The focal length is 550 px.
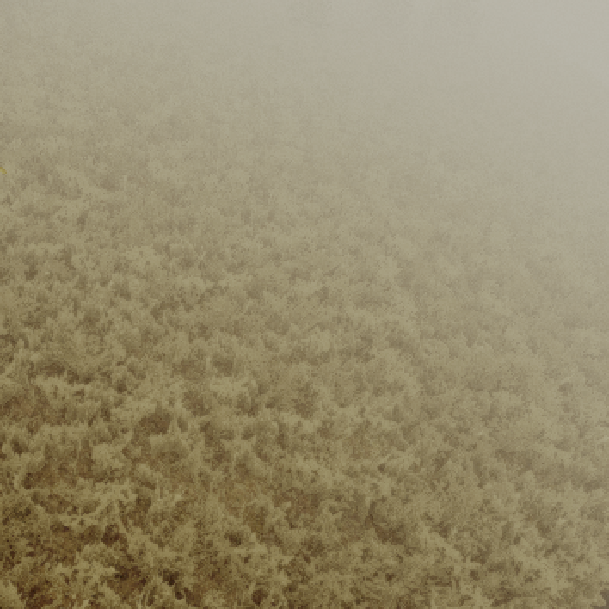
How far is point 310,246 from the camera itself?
10.5 m

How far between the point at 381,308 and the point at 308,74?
1258 centimetres

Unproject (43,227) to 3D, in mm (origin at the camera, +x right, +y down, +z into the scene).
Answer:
(-4142, -1221, 8179)

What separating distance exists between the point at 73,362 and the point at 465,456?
17.7 ft

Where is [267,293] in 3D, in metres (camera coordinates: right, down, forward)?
(-0.65, -0.21, 9.16)

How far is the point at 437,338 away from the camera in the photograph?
33.9 ft

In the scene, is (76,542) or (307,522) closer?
(76,542)

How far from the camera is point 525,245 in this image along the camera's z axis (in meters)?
14.1

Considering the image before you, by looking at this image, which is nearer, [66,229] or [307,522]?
[307,522]

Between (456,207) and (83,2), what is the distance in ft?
45.3

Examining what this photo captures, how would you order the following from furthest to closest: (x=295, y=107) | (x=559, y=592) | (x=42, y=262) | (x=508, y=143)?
1. (x=508, y=143)
2. (x=295, y=107)
3. (x=42, y=262)
4. (x=559, y=592)

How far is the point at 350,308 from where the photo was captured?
29.9ft

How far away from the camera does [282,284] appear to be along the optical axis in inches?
362

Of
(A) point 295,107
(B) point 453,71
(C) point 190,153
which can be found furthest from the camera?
(B) point 453,71

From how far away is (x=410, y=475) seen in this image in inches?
298

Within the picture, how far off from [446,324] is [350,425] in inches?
120

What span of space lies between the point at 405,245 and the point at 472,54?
23832 mm

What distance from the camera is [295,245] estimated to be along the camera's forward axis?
10.5 metres

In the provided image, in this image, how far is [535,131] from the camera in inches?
876

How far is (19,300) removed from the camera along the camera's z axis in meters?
6.79

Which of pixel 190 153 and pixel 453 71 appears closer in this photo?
pixel 190 153

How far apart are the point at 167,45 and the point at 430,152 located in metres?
8.64

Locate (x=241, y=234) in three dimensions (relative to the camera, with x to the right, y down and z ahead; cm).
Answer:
(-122, -134, 1029)
